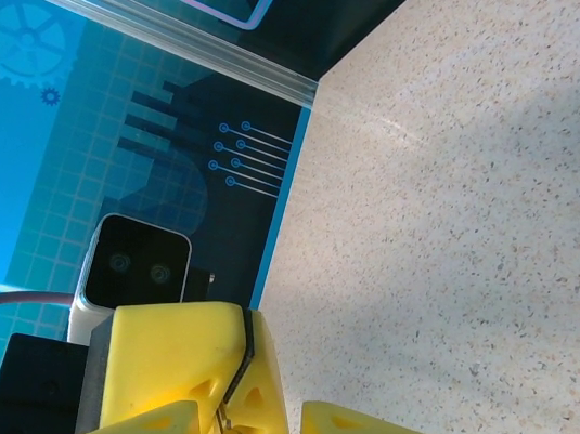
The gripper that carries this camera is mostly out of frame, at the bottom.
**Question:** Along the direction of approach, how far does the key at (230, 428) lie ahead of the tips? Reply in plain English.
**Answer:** About 0.6 cm along the axis.

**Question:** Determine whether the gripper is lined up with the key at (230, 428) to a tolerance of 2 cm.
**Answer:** yes

